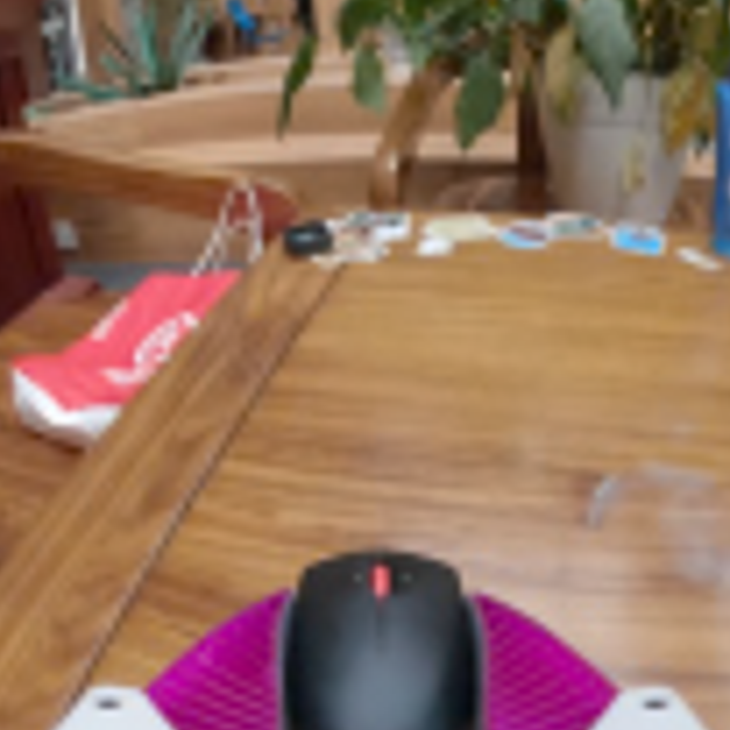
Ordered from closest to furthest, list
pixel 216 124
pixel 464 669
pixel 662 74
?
pixel 464 669 < pixel 662 74 < pixel 216 124

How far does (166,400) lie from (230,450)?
0.069 meters

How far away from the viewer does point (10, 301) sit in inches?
60.53

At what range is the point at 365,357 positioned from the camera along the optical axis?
40.0 centimetres

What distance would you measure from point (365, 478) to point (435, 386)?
86 mm

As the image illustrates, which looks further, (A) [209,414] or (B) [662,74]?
(B) [662,74]

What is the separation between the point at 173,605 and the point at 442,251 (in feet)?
1.241

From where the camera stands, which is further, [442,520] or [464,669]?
[442,520]

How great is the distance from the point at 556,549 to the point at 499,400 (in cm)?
11.2

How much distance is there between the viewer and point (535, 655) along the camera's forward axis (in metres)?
0.120

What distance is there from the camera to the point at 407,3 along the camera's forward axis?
36.45 inches

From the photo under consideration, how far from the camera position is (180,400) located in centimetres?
37.3

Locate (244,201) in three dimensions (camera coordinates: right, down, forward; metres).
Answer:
(-0.157, -0.213, 0.781)

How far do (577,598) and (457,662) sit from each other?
0.420ft

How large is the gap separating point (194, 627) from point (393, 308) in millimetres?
278

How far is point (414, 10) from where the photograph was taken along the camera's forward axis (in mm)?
938

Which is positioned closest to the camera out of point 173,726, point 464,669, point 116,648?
point 173,726

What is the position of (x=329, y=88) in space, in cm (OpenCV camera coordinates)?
(-11.5, -87.6, 183.2)

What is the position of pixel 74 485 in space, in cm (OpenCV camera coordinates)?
(-16.2, 6.6, 31.5)

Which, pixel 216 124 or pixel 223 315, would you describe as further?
pixel 216 124

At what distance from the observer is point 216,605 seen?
0.814 ft

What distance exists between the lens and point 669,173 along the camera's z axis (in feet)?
2.928

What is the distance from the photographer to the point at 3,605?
243mm
